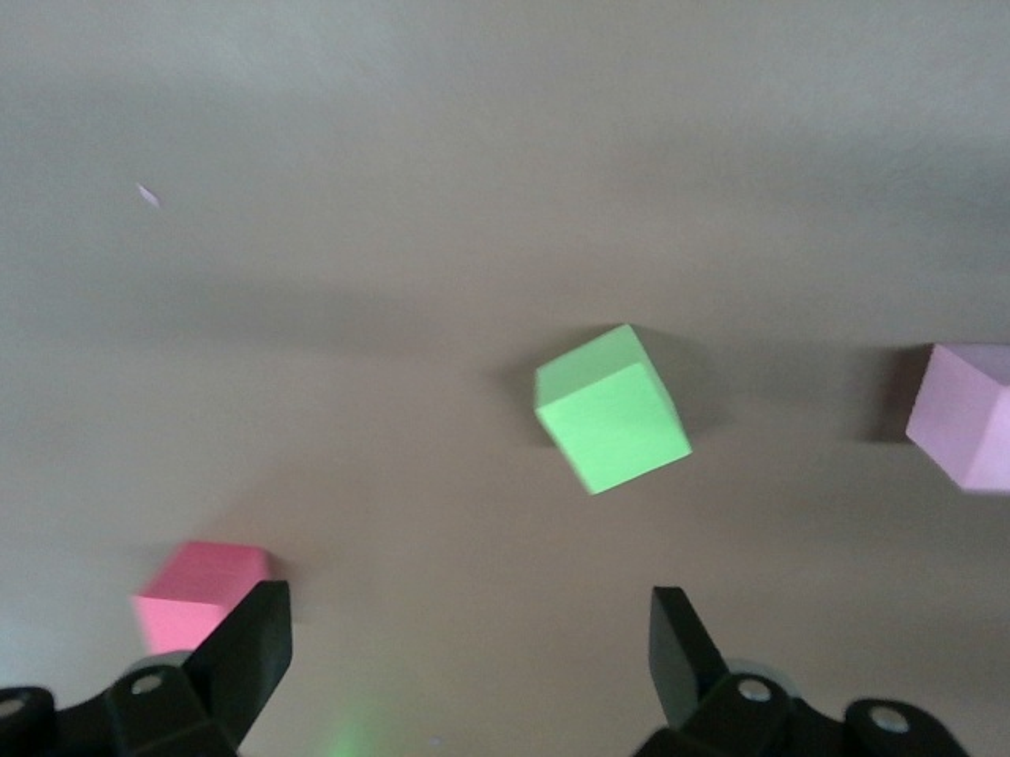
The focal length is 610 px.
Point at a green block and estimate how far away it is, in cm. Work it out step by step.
Pixel: (605, 406)
Opposite edges: (575, 350), (639, 475)
Apparent size = sqrt((639 - 575)**2 + (475 - 350)**2) = 140 px
Physical size ~ 7.9 cm
Depth = focal length * physical size / apparent size = 610 * 7.9 / 140 = 34.4 cm
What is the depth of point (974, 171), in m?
0.309
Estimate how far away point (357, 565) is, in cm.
45.1
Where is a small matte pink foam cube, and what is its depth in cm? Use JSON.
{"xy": [205, 579], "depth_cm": 42.6}
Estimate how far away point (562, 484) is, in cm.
40.8
